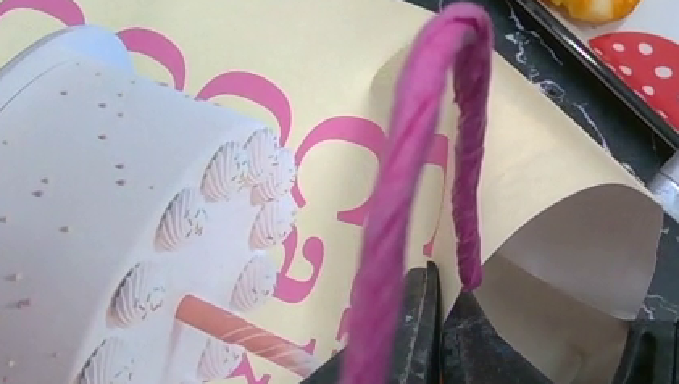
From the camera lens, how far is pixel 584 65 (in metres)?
0.367

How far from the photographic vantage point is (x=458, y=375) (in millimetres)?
88

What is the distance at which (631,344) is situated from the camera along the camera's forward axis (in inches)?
6.72

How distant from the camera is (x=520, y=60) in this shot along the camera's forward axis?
366 millimetres

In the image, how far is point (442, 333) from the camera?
4.20 inches

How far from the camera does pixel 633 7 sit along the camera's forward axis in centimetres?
35.7

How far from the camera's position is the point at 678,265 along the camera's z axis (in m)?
0.341

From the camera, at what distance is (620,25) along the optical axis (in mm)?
370
